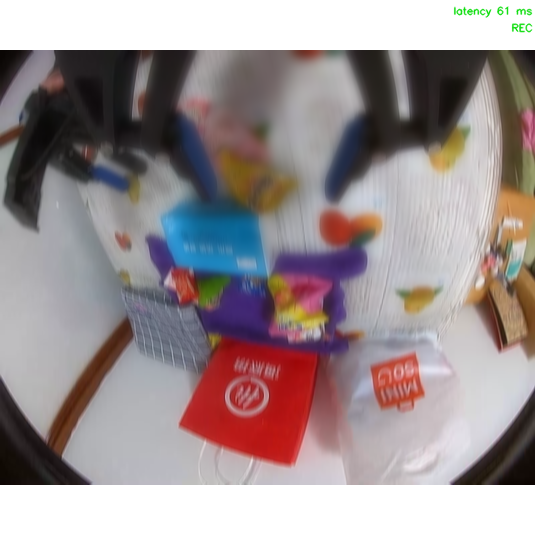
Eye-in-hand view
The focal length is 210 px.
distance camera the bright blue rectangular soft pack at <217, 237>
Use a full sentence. The camera is separated from the bright blue rectangular soft pack at <217, 237> by 23.9 cm.
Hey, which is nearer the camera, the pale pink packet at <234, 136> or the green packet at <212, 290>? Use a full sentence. Of the pale pink packet at <234, 136> and the green packet at <212, 290>, the one in front from the camera's view is the pale pink packet.
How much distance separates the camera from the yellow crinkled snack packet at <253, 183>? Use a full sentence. Along the camera's viewing axis, the yellow crinkled snack packet at <253, 183> is 20.4 cm out.
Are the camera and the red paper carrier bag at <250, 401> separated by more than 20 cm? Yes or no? Yes
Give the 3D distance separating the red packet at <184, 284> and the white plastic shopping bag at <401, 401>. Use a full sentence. The segment joining the red packet at <184, 284> and the white plastic shopping bag at <401, 401> has a length of 42.7 cm.
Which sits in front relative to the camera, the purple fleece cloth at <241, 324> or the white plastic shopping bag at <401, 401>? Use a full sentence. Between the white plastic shopping bag at <401, 401> and the purple fleece cloth at <241, 324>, the nearer to the camera turns out to be the white plastic shopping bag.
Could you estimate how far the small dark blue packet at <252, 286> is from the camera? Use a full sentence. The estimated depth of the small dark blue packet at <252, 286> from the camera is 33.0 cm.
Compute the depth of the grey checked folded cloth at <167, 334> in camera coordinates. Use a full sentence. The grey checked folded cloth at <167, 334> appears at a camera distance of 49.0 cm.
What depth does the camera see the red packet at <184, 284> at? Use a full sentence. The distance between the lens and the red packet at <184, 284> is 35.3 cm.
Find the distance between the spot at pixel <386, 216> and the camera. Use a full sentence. The range from the camera to the spot at pixel <386, 216> is 22.3 cm.
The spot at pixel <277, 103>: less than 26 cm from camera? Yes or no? Yes
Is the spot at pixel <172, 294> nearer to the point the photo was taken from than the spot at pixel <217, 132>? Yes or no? No
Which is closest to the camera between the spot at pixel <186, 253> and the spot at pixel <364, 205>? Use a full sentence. The spot at pixel <186, 253> and the spot at pixel <364, 205> differ in depth, and the closer of them is the spot at pixel <364, 205>.
